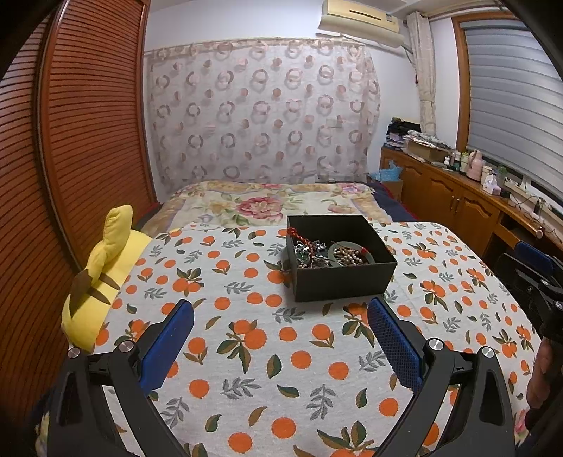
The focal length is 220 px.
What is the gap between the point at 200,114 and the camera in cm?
169.8

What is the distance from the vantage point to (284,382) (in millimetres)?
176

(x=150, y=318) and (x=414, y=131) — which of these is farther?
(x=414, y=131)

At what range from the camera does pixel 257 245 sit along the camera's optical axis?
14.52 inches

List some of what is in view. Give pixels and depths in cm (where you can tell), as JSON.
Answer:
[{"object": "orange-print cloth", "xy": [246, 351], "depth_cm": 20.4}, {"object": "yellow plush toy", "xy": [102, 277], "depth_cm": 38.9}, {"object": "slatted wooden wardrobe", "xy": [70, 140]}, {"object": "floral bedspread", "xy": [267, 204], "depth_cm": 121.1}, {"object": "black open box", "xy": [339, 277], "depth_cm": 24.3}]

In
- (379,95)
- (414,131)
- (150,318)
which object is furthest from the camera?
(379,95)

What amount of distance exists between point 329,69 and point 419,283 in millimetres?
2154

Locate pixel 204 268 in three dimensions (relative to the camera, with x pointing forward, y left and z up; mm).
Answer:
(317, 118, -44)

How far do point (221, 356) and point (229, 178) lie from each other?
2069 millimetres

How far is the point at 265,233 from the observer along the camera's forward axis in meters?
0.399

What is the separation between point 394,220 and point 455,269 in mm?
826

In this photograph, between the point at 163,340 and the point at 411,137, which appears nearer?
the point at 163,340

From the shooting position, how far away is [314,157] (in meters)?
2.058

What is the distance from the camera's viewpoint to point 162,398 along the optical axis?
14.5cm

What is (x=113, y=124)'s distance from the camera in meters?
0.662

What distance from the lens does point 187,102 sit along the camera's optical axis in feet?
5.278

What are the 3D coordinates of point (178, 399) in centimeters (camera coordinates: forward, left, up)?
(14.8, 9.9, -15.4)

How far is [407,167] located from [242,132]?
157.8 centimetres
